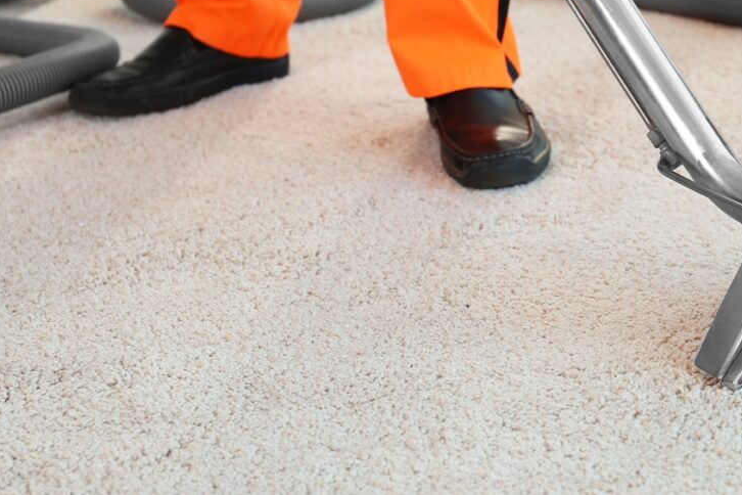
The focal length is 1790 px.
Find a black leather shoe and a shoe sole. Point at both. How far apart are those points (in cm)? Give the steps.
Black leather shoe: pixel (171, 77), depth ≈ 223.1 cm
Shoe sole: pixel (178, 93), depth ≈ 223.9 cm
Difference across the image ≈ 2.3 cm
Depth difference = 223.9 − 223.1 = 0.8 cm
Distance = √(difference across the image² + depth difference²) = √(2.3² + 0.8²) = 2.4 cm
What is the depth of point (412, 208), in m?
1.930
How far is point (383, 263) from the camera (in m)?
1.817
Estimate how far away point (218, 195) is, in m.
1.980
